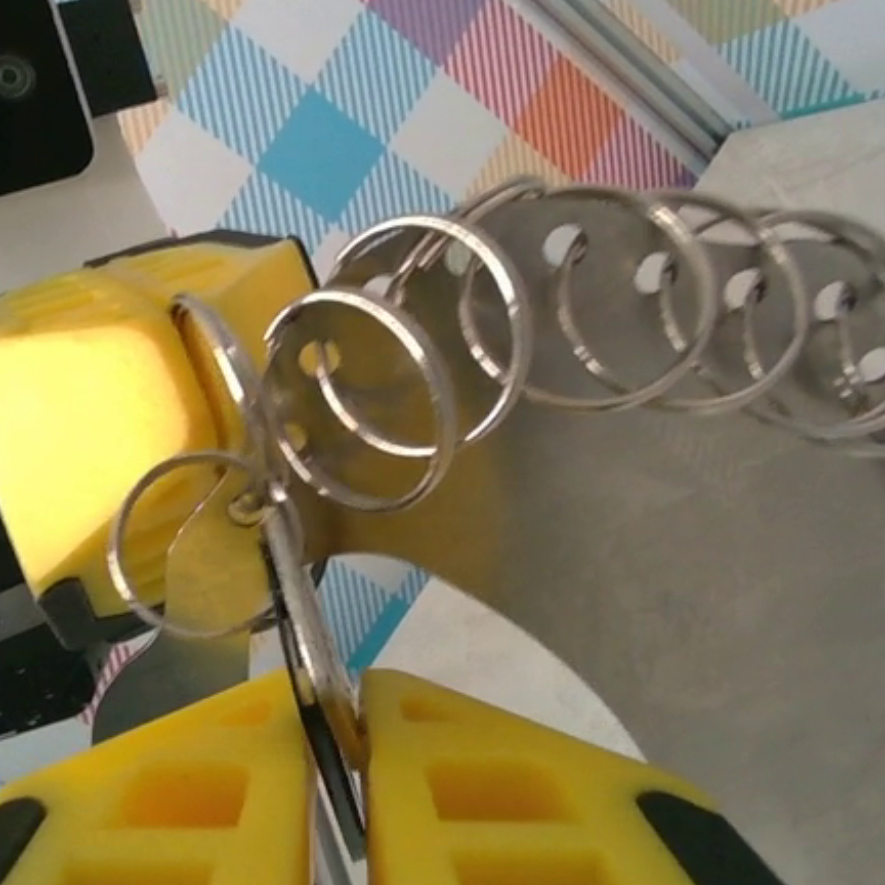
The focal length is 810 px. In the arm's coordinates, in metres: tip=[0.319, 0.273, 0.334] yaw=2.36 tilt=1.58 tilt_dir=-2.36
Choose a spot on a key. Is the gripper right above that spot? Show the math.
Key: at (318, 701)
Spot straight below the gripper: (337, 709)
Offset right in the image ~ 0.010 m (measured parallel to the ground, though from here the point appears left of the landing spot)
Offset up in the image ~ -0.011 m
Image right, in the arm's axes = (cos(yaw), sin(yaw)) = (cos(2.36), sin(2.36)) = (-0.710, 0.704)
Image up, in the arm's axes = (-sin(yaw), cos(yaw)) = (-0.704, -0.710)
Move = offset right * image right + offset up * image up = 0.010 * (-0.710, 0.704) + (-0.011) * (-0.704, -0.710) = (0.001, 0.015) m
Goal = tip + move = (0.319, 0.273) + (0.001, 0.015) = (0.320, 0.288) m
Distance to move = sqrt(0.001**2 + 0.015**2) = 0.015 m
Lined up (within 0.02 m)? 0.015 < 0.02, so yes
